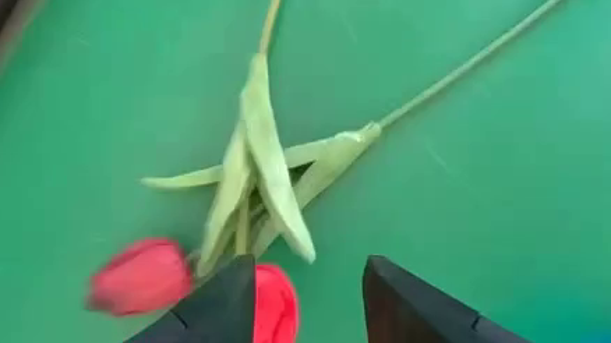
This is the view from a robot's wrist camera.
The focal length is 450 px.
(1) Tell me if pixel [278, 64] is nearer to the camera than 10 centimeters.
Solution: no
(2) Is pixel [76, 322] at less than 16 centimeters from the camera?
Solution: no
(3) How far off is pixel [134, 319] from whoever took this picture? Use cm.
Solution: 21.6
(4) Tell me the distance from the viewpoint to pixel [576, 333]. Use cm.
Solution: 23.3
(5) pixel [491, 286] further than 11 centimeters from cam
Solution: yes
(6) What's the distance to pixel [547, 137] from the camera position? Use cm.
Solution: 24.6
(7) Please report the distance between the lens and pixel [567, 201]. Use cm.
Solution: 24.2
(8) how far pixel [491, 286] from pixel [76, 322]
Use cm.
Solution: 21.0
